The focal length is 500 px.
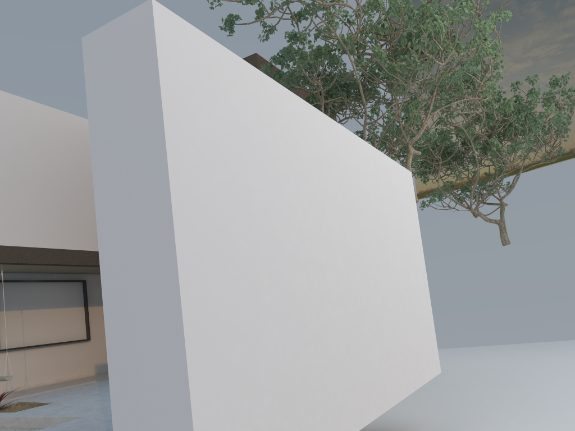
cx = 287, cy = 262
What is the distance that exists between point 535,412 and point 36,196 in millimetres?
9542

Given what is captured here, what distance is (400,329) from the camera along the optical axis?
4621mm

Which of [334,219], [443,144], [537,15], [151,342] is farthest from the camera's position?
[537,15]

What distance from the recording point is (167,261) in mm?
2155

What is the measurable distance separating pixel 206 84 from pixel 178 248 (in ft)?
3.04

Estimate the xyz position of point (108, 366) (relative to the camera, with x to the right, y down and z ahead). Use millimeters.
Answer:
(-836, 488, 2318)

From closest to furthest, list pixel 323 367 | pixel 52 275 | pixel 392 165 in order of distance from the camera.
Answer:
pixel 323 367, pixel 392 165, pixel 52 275

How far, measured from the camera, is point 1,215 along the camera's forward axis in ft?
30.6

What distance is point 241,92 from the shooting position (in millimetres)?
2800

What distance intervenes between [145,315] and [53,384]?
8511 millimetres

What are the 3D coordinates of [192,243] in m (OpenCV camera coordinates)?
(-0.43, -0.08, 2.23)

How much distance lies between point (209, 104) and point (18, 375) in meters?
8.55

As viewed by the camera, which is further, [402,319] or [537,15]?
[537,15]

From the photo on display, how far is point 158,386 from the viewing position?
2.16 m

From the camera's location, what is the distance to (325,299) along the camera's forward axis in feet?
10.9

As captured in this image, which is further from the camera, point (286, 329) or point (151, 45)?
point (286, 329)

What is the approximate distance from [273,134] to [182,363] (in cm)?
158

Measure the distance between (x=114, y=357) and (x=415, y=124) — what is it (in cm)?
1102

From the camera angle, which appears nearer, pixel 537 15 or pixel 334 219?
pixel 334 219

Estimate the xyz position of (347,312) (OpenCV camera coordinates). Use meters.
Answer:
(0.44, 0.37, 3.62)

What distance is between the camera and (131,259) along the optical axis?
2.26 metres

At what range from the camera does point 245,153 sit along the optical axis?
274 cm

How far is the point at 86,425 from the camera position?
170 inches
